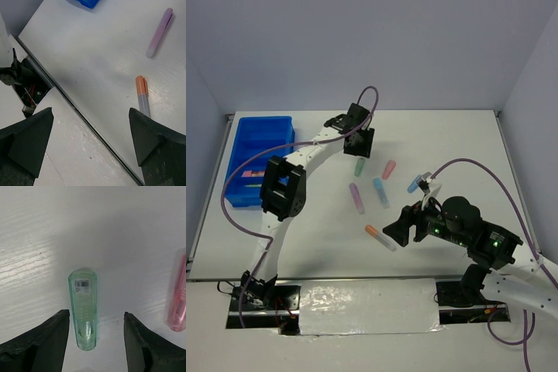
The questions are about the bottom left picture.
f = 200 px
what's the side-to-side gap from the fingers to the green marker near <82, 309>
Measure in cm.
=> Left: 1.4 cm
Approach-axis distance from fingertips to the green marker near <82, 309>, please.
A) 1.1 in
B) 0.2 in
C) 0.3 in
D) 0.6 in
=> A
